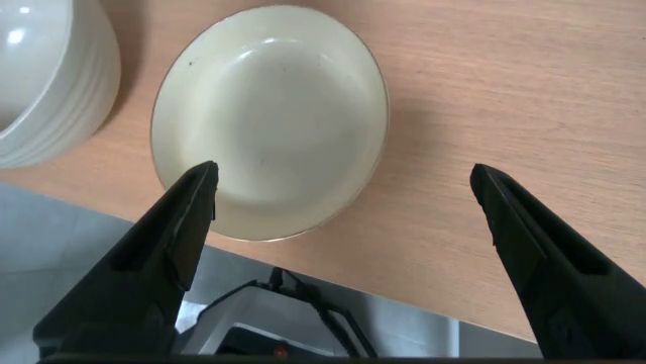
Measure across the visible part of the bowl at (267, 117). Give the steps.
Actual size ≈ 14.2 cm
Edge pixels: (188, 45), (355, 197)
Apparent size = √((355 - 188)² + (197 - 45)²) = 226 px
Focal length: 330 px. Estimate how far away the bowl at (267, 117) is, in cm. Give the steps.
Distance = focal length · actual size / apparent size = 330 · 14.2 / 226 = 20.7 cm
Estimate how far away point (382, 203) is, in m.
0.190
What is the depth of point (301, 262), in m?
0.186
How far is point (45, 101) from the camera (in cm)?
17.1
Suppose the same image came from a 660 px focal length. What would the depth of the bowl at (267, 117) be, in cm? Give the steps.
Distance = focal length · actual size / apparent size = 660 · 14.2 / 226 = 41.5 cm
